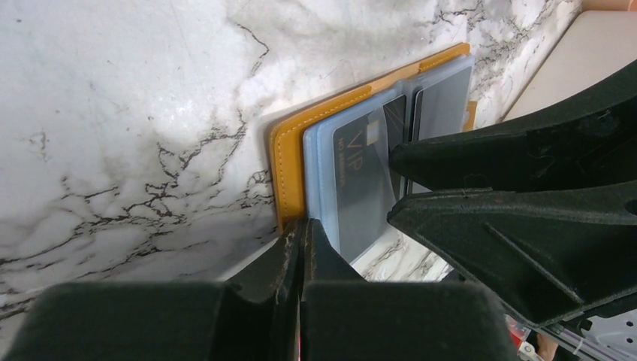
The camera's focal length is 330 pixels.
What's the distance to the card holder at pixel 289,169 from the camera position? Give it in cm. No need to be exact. 13 cm
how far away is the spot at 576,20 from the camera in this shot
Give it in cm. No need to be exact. 36 cm
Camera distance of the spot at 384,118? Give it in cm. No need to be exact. 16 cm
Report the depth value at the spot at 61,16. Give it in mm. 71 mm
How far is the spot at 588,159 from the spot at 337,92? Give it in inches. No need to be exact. 5 in
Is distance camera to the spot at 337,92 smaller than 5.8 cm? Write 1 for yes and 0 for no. 0
